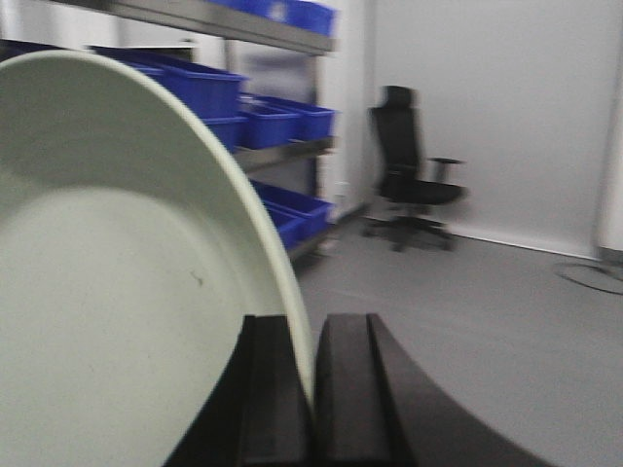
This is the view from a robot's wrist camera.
Camera-wise, the plate at (107, 292) or the point at (498, 405), which is closer? Don't guess: give absent if it isn't shown. Answer: plate at (107, 292)
Report the depth value at the point at (576, 260). Answer in m. Digits only. Answer: 2.89
